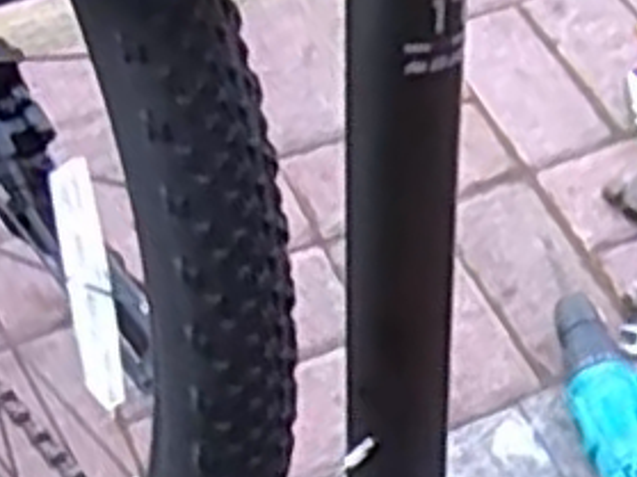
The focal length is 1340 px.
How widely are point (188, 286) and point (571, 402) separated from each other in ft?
1.780

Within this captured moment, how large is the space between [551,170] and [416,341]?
2.379ft

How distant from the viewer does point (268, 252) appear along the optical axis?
0.487 metres

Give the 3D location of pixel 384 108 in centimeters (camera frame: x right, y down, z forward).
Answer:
(1.9, -3.8, 39.2)

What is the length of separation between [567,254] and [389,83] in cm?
70.4

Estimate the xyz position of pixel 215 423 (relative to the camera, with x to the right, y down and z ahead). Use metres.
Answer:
(-0.038, 0.069, 0.509)

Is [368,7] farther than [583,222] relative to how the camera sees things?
No

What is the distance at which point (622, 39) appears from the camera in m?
1.226

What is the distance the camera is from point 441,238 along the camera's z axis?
418mm

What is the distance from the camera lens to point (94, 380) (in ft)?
1.951

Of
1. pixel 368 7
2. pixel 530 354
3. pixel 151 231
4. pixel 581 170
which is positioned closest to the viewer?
pixel 368 7

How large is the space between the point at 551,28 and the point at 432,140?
0.873 m

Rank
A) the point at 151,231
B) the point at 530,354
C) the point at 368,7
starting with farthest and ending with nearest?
the point at 530,354, the point at 151,231, the point at 368,7

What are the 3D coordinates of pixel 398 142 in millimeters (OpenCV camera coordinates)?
(24, -29, 398)

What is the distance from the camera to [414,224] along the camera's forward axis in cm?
41.4

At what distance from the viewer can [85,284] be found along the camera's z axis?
1.903ft

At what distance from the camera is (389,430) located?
44.9 centimetres

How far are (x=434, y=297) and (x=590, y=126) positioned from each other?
765 mm

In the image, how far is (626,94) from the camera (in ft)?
3.778

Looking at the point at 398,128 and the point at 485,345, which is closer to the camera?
the point at 398,128

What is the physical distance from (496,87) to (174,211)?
0.767 metres

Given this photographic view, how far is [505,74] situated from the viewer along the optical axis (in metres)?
1.203

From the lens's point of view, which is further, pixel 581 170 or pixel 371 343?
pixel 581 170
